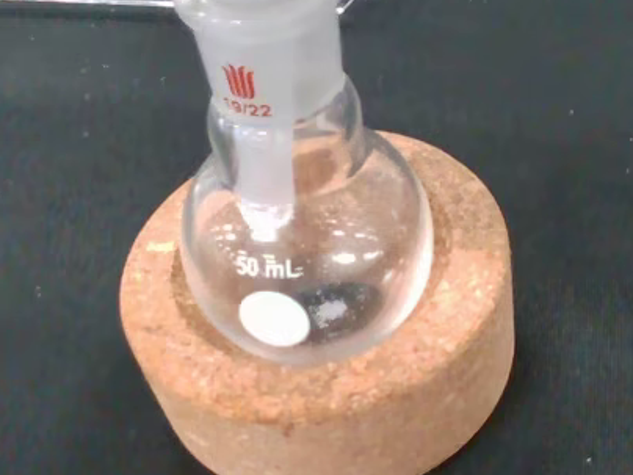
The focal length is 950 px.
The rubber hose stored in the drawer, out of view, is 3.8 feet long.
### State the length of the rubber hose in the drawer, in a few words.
3.8 feet

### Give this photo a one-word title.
Glassware

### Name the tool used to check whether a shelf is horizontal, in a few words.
A spirit level

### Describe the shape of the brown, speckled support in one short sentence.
It is a thick, round ring with a hollow in the middle.

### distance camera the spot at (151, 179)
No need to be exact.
26cm

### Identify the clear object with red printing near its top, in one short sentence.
It is a glass round-bottom flask.

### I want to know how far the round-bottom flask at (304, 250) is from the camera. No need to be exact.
16cm

